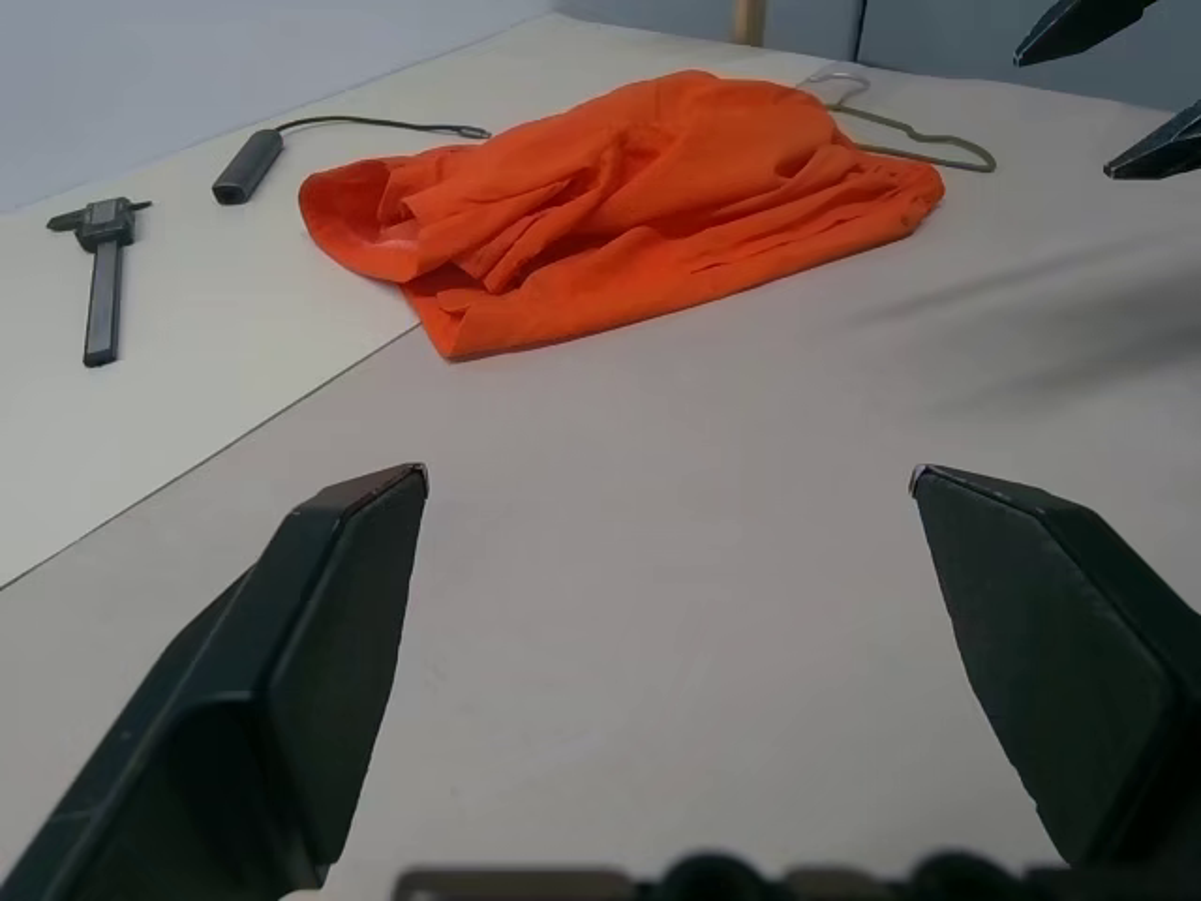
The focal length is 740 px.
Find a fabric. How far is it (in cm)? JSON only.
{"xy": [685, 188], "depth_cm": 43.8}
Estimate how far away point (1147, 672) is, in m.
0.060
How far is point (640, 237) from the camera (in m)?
0.437
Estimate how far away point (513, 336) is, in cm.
38.7
